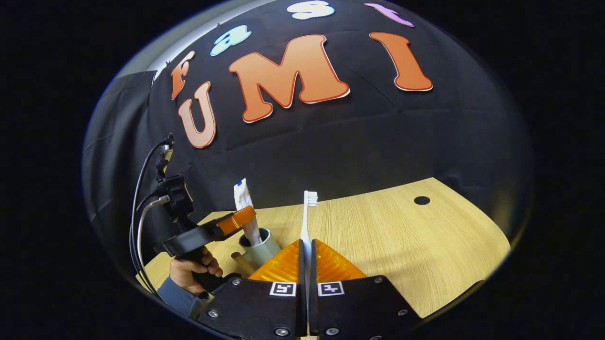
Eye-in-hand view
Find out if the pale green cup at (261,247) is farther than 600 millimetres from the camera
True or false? False
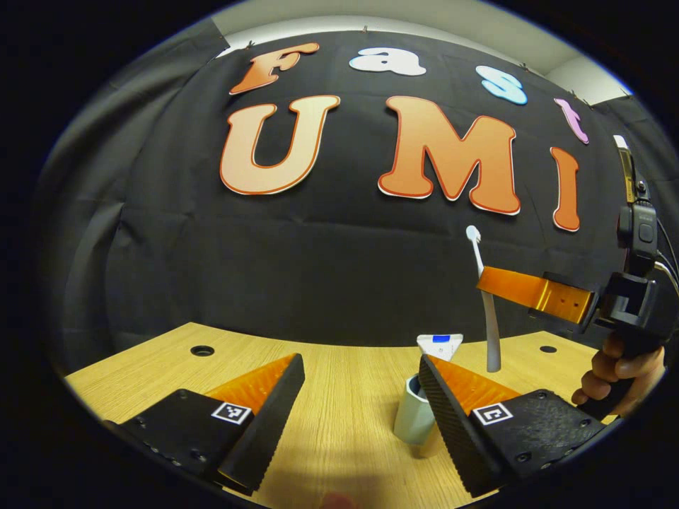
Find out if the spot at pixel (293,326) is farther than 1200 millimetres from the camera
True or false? False
